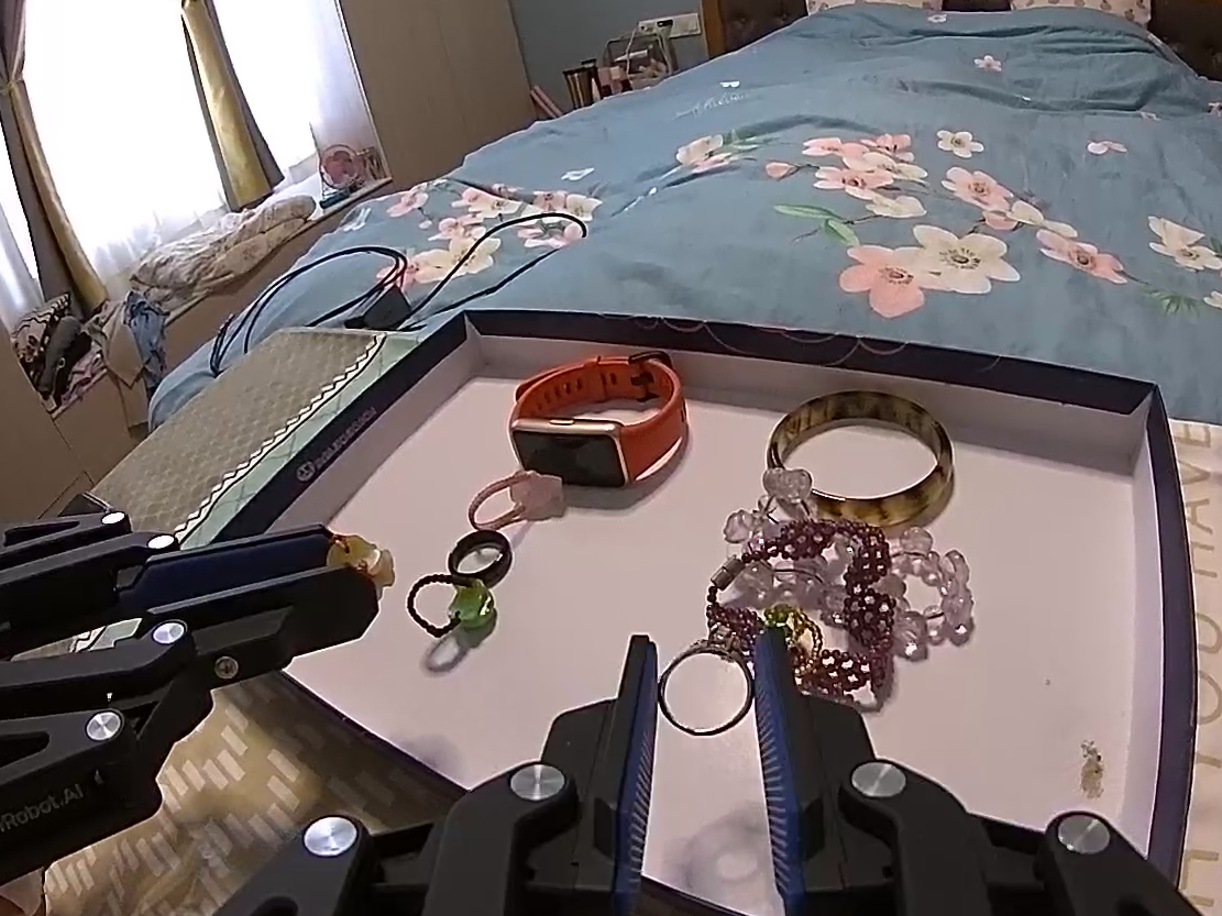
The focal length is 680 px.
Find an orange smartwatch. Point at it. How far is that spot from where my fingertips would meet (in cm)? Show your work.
Where the fingertips would meet: at (706, 676), depth: about 12.9 cm
Orange smartwatch: at (578, 450), depth: about 22.8 cm
Forward = object depth - fingertip depth = 22.8 - 12.9 = 9.9 cm
Right of the fingertips: about -4.3 cm
Down from the fingertips: about -5.0 cm
Total distance = sqrt(forward^2 + right^2 + down^2) = sqrt(9.9^2 + (-4.3)^2 + (-5.0)^2) = 11.9 cm
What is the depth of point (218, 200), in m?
1.85
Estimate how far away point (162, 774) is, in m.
0.16
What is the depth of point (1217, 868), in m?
0.10
